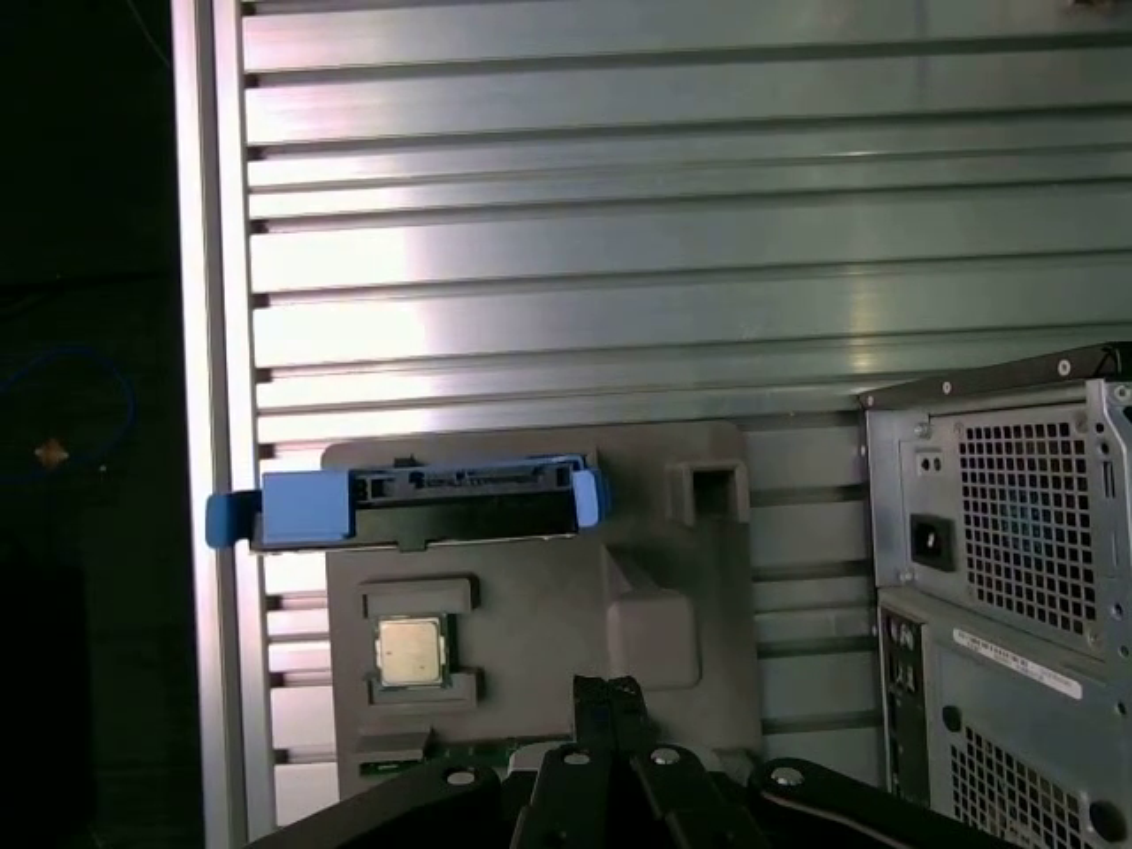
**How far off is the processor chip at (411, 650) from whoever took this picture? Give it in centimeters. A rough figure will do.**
34 centimeters

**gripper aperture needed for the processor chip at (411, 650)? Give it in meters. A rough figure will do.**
0.03 meters

